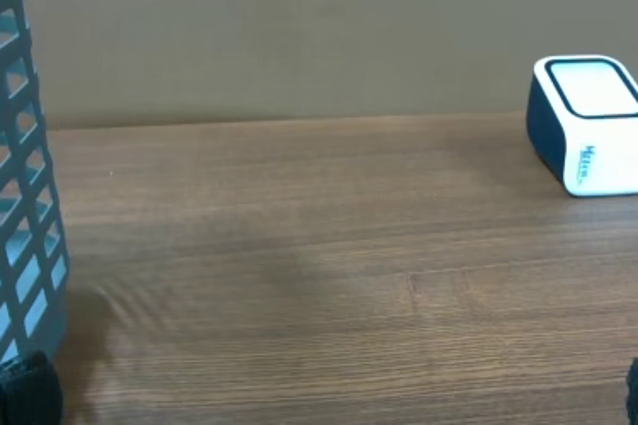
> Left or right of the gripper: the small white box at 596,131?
right
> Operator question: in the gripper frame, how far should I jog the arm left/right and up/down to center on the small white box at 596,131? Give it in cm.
20.1 to the right, 8.6 down
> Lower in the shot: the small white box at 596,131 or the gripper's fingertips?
the gripper's fingertips
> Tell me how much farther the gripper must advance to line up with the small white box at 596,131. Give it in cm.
35.1
